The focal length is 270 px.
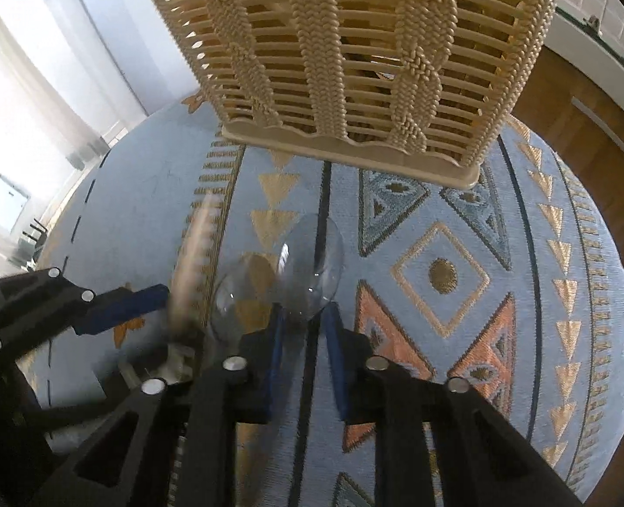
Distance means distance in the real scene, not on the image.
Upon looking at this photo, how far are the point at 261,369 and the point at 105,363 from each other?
0.133 meters

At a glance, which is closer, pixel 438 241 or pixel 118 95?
pixel 438 241

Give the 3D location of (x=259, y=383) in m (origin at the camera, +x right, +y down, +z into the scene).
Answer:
(-0.016, 0.039, 0.073)

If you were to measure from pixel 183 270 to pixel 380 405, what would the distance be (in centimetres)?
12.6

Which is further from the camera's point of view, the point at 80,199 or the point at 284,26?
the point at 80,199

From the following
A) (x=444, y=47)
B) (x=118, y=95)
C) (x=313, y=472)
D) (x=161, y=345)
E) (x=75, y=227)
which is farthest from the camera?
(x=118, y=95)

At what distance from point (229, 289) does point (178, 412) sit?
0.079 m

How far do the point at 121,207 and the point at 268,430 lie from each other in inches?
7.40

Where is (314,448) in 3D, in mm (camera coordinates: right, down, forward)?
(2, 92, 102)

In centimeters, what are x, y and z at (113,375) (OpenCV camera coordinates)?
(-12.5, 7.8, 12.3)

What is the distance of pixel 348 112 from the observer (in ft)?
0.363

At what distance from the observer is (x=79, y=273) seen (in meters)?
0.155

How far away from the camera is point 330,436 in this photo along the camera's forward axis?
10.4 centimetres

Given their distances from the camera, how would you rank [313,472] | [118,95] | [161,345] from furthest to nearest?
1. [118,95]
2. [161,345]
3. [313,472]

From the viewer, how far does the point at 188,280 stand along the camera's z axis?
0.460ft

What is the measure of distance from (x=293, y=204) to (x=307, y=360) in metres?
0.084

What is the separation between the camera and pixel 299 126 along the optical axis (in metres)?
0.131

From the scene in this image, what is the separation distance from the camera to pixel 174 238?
0.152 meters

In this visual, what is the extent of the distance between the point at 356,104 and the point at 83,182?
27.3 centimetres

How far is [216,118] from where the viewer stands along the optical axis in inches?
7.44

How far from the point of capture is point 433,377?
10.8 cm

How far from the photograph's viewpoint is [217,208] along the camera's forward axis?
155 millimetres

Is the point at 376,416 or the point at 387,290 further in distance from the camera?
the point at 387,290
